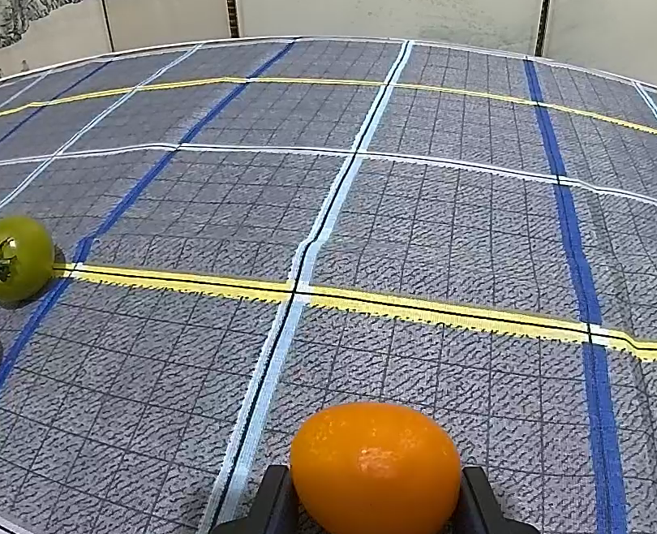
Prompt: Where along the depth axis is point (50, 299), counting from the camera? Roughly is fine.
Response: approx. 19 cm

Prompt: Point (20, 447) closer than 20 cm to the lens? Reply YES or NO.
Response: YES

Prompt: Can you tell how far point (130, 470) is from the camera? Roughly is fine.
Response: approx. 13 cm

